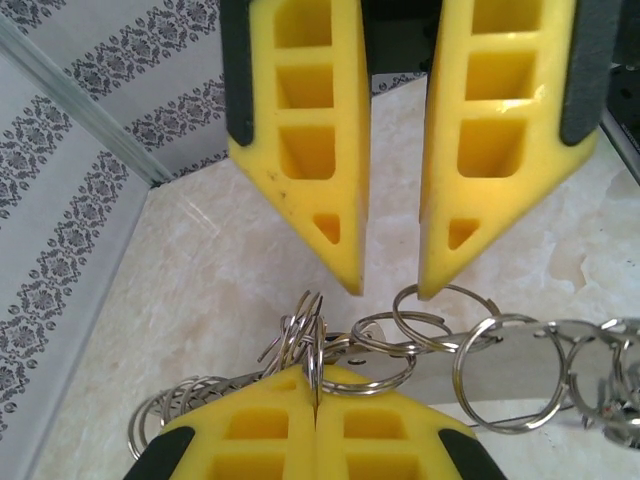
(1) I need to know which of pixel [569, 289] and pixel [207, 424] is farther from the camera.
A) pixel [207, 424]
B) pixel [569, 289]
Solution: B)
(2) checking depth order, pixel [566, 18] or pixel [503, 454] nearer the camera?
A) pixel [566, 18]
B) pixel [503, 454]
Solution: A)
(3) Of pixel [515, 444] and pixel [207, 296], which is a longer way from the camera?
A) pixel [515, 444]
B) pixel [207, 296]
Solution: B)
